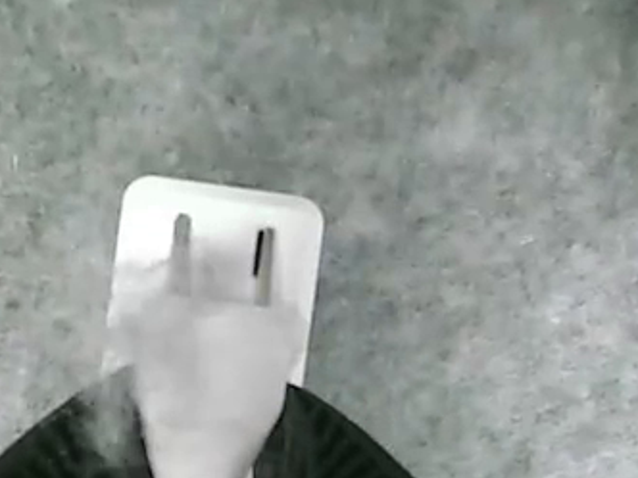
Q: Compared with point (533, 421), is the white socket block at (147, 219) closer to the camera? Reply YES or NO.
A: YES.
